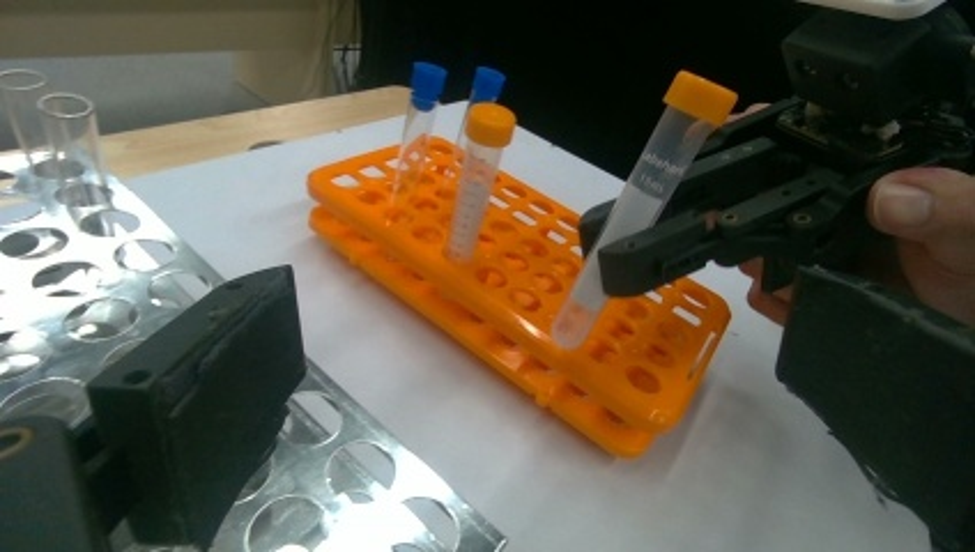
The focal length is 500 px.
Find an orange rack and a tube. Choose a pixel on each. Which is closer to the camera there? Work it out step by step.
Orange rack: pixel (617, 385), depth ≈ 22.3 cm
Tube: pixel (700, 102), depth ≈ 15.9 cm
Compare the depths: 15.9 < 22.3
Answer: tube
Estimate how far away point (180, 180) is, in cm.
34.1
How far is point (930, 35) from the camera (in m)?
0.153
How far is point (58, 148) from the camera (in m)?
0.190
